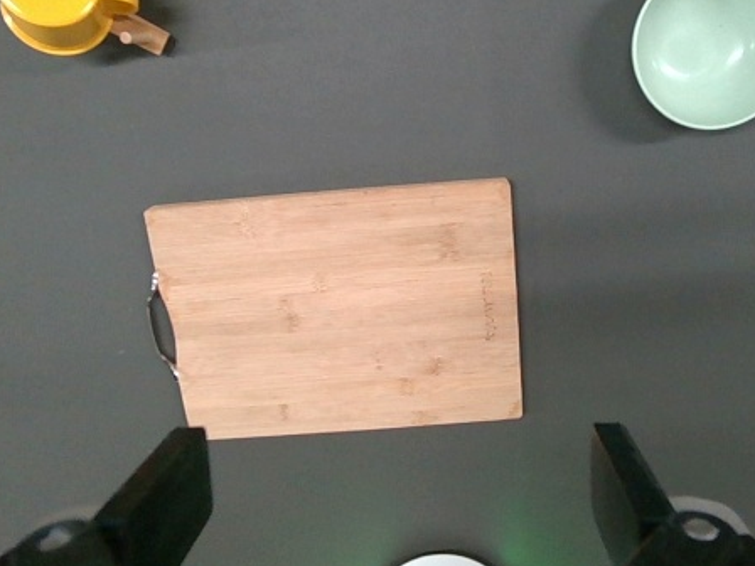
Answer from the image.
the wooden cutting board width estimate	32 cm
